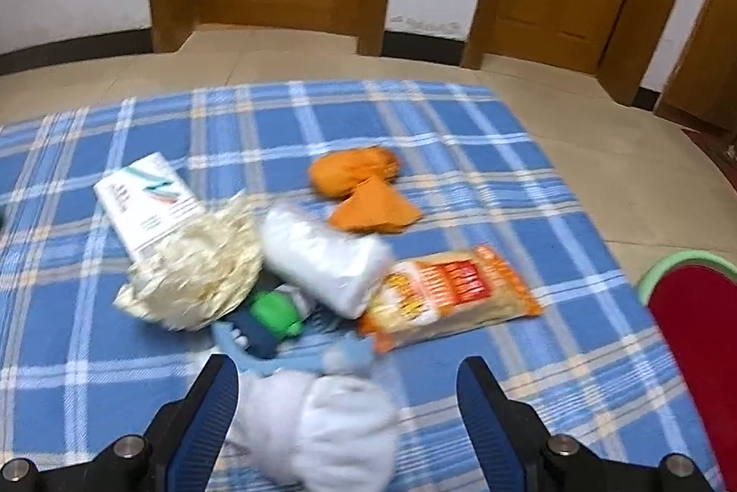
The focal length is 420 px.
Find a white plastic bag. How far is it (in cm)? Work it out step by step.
Position in the image: (323, 259)
Endpoints: (262, 216), (377, 288)
Apparent size = sqrt((377 - 262)^2 + (288 - 216)^2) = 136 px
True size: about 6.5 cm
Distance = focal length * true size / apparent size = 420 * 6.5 / 136 = 20.1 cm
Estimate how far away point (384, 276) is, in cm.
19.4
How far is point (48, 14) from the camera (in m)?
1.305
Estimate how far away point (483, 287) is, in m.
0.206
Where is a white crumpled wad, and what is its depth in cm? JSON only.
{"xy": [323, 438], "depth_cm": 13.3}
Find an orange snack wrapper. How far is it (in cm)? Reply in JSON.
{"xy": [450, 298], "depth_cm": 19.9}
